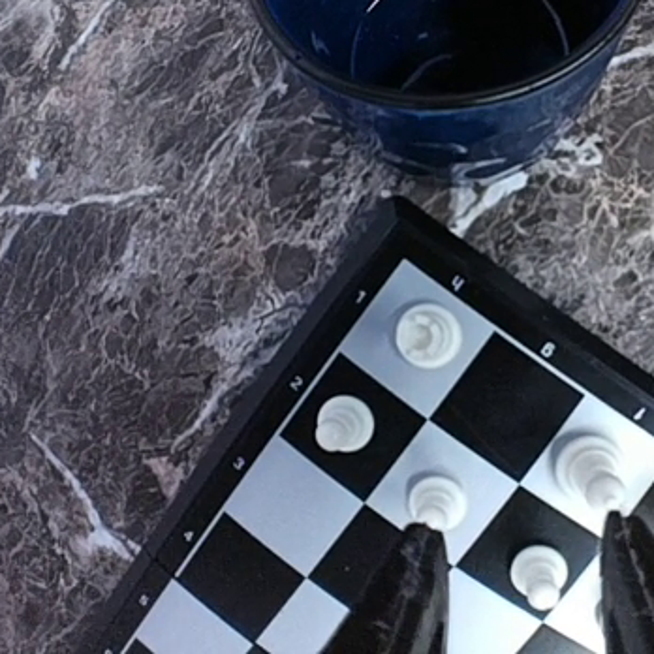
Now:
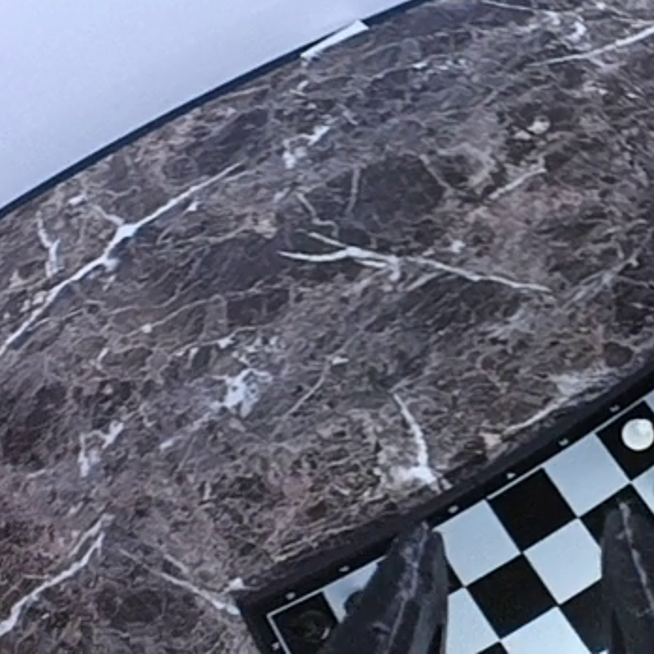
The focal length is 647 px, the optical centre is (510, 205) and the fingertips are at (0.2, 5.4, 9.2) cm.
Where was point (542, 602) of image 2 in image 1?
out of view
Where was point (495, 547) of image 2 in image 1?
[217, 642]
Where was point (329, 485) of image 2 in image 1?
[24, 581]
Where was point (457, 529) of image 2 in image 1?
[161, 625]
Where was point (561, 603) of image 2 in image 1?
out of view
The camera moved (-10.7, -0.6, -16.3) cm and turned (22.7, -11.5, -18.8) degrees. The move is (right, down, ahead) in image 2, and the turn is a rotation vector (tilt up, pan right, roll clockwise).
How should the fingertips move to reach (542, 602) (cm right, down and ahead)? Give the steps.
Match in image 1: out of view, so can't triangulate
Estimated depth ≈ 26.4 cm
Right of the camera ≈ 1.5 cm
Down from the camera ≈ 18.6 cm
From the fingertips = (right, down, depth) − fingertips = (1.5, 18.6, 26.4) − (0.2, 5.4, 9.2) = (1.3, 13.2, 17.2) cm
Would the fingertips close on that exact spot? no
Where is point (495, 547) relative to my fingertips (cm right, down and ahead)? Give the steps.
Match in image 1: (217, 642)
Lens distortion: too large to triangulate
Estimated depth ≈ 28.1 cm
Right of the camera ≈ -0.7 cm
Down from the camera ≈ 16.5 cm
From the fingertips = (right, down, depth) − fingertips = (-0.7, 16.5, 28.1) − (0.2, 5.4, 9.2) = (-0.9, 11.1, 18.9) cm
Would the fingertips close on that exact spot? no
